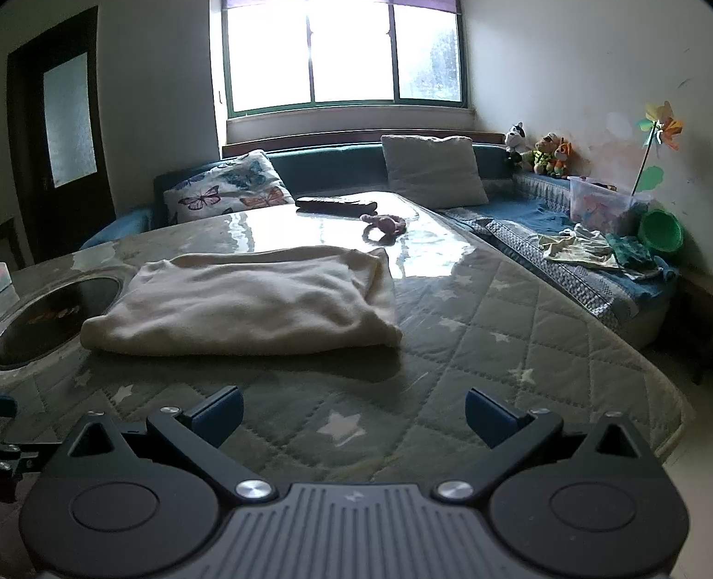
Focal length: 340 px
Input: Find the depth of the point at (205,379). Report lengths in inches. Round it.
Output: ~9in
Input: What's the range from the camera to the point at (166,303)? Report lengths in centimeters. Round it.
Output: ~28cm
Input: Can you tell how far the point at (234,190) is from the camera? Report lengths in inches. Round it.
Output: ~63in
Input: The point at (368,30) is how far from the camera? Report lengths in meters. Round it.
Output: ~2.29m
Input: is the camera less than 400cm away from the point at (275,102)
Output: Yes
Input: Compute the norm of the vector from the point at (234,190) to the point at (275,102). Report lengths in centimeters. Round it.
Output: ~131cm
